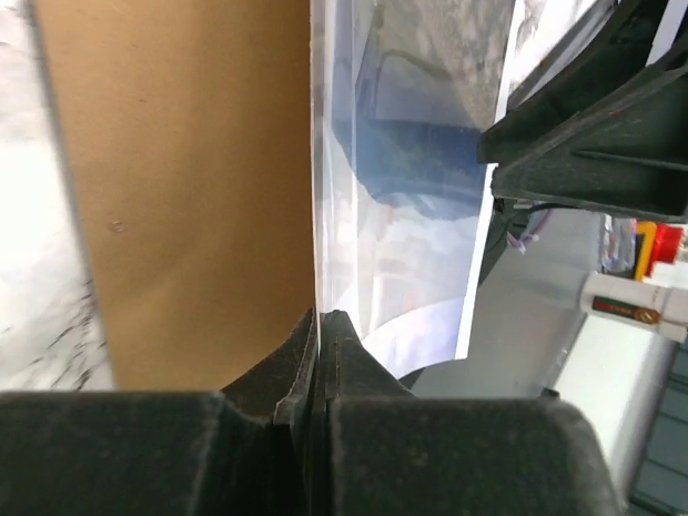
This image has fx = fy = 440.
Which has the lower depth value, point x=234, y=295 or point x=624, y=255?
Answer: point x=234, y=295
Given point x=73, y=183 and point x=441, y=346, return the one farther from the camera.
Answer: point x=441, y=346
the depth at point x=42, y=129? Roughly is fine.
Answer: 14 centimeters
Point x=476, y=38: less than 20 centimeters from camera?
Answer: no
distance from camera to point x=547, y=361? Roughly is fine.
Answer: 72 centimeters
